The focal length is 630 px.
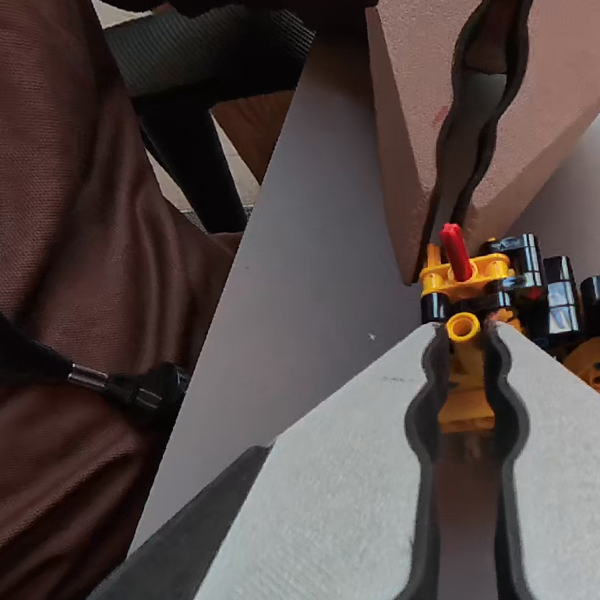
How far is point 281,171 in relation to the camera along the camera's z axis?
0.971 feet

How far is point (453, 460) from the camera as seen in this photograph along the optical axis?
0.593ft

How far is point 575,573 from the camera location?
6.6 centimetres

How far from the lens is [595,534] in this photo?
0.070 m

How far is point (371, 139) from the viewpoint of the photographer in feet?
0.935

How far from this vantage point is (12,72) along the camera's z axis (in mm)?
318

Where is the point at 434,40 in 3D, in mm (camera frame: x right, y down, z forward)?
(33, -60, 153)

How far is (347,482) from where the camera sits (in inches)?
3.44

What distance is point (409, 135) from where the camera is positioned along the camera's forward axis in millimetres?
153

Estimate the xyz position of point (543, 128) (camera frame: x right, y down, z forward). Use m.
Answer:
(0.059, -0.041, 0.149)

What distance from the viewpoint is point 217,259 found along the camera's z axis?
16.10 inches
